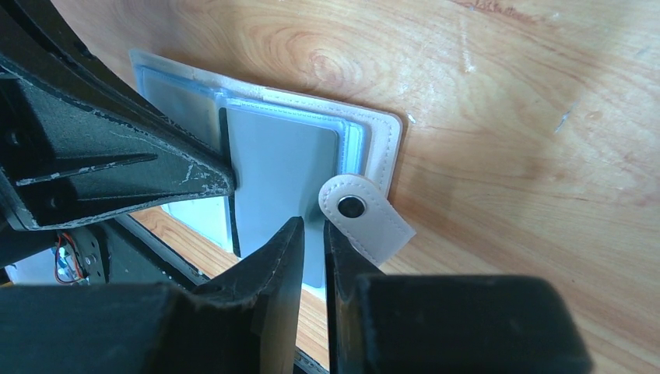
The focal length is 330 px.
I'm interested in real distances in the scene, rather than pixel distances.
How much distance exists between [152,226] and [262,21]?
0.191 m

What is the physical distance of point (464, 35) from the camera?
0.103 m

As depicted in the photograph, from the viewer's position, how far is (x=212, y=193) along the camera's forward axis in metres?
0.155

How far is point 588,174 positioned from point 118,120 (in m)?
0.161

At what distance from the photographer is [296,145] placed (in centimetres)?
14.2

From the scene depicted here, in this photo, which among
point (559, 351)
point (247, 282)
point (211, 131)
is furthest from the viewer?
point (211, 131)

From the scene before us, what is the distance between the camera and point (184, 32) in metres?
0.168

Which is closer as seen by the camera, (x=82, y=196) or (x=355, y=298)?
(x=355, y=298)

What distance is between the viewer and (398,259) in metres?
0.145

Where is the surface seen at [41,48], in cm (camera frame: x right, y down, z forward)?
(-10.1, -4.8, 11.7)

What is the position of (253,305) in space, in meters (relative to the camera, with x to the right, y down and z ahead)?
(-0.013, 0.021, 0.058)

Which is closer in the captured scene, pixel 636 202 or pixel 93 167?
pixel 636 202

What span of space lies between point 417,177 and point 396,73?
3.9cm

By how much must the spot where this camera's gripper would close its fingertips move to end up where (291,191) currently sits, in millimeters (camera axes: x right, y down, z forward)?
(-10, -15, 2)

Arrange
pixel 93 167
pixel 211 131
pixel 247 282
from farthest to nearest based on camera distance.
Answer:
pixel 211 131, pixel 93 167, pixel 247 282

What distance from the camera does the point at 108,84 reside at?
0.437 ft

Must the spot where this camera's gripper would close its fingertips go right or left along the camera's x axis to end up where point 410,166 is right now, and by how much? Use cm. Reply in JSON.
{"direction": "right", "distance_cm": 3.8}

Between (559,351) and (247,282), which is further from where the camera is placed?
(247,282)

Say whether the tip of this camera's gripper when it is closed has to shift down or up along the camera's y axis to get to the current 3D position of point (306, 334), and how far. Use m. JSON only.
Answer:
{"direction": "down", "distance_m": 0.071}

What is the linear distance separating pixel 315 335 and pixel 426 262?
93 mm

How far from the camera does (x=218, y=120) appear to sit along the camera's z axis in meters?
0.157

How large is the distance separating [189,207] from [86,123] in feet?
0.283

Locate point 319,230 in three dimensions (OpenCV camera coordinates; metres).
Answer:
(-0.003, 0.021, 0.154)

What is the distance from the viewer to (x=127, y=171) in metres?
0.142

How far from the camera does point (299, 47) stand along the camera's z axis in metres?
0.136

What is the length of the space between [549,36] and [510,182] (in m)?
0.045

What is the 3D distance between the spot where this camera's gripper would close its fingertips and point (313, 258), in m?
0.023
